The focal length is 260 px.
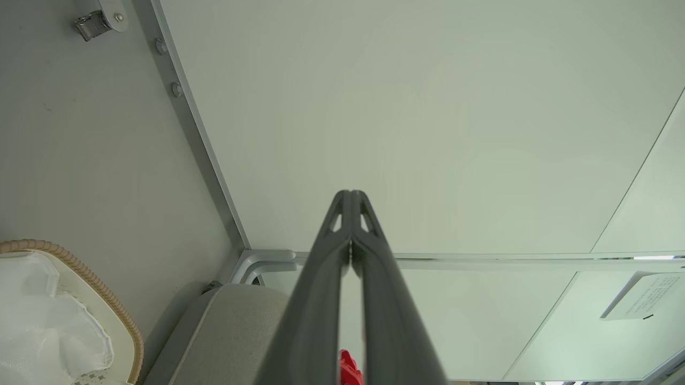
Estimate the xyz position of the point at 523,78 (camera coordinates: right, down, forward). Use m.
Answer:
(0.356, -0.209, 0.503)

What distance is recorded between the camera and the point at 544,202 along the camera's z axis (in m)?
0.668

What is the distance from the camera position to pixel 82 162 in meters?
0.416

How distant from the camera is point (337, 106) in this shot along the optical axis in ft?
1.942

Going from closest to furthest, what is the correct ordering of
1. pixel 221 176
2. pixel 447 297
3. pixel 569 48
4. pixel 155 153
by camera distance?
pixel 569 48
pixel 155 153
pixel 221 176
pixel 447 297

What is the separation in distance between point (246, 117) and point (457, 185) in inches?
21.83

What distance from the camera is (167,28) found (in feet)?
1.730

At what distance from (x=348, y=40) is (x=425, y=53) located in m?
0.153

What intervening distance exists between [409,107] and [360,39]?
17.4cm

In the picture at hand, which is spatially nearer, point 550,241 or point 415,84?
point 415,84

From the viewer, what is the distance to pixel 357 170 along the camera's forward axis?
687 mm

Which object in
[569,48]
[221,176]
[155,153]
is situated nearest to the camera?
[569,48]

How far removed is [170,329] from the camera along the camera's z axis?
0.590 m

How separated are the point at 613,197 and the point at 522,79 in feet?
1.420

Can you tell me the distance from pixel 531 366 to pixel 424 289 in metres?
0.820

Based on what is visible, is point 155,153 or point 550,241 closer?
point 155,153

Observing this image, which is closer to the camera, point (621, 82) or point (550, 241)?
point (621, 82)

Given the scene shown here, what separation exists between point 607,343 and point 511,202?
0.985 meters

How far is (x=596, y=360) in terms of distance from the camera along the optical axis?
1114 millimetres

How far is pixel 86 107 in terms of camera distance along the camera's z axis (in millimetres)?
421

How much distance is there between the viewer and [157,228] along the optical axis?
56.4 centimetres

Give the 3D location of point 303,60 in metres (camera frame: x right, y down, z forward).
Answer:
(-0.079, -0.258, 0.541)

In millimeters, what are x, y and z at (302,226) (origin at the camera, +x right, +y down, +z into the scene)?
(-125, 133, 822)
